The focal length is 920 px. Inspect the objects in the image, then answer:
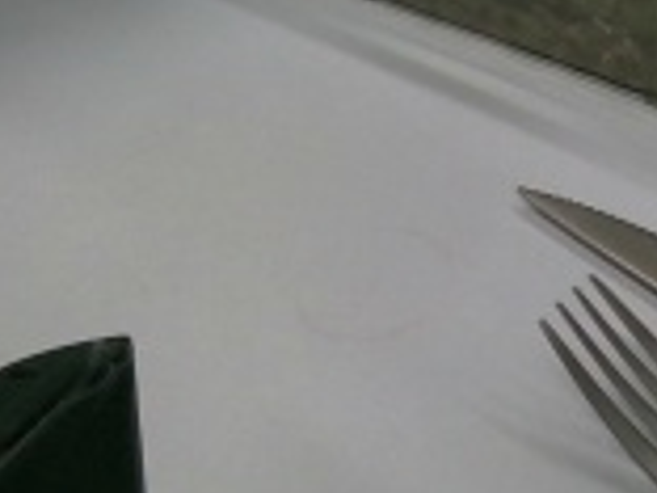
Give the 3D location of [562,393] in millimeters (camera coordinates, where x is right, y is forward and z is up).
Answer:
(49, 186, -31)

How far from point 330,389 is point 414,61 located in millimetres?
133

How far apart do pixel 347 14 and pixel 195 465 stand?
7.41 inches

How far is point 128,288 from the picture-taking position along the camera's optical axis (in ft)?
0.807

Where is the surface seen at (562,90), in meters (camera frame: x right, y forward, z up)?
(0.069, 0.266, 0.046)

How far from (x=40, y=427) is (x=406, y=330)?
0.462ft

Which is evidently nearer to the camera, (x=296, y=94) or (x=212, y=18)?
(x=296, y=94)

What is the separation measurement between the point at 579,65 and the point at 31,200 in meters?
0.167

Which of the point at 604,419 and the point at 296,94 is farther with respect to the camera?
the point at 296,94

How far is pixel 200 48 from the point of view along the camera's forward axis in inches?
13.18

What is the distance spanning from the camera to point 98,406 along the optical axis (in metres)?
0.083

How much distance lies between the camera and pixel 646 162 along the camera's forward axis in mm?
234

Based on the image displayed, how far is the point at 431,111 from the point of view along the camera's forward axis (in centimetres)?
27.3

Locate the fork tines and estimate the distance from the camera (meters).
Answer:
(629, 385), 0.182 meters

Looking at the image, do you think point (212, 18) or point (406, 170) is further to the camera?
point (212, 18)

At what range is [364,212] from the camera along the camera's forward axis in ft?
0.807

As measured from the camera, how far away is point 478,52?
292mm

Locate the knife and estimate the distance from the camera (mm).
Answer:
(621, 242), 213 mm

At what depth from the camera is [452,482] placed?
17.7 cm
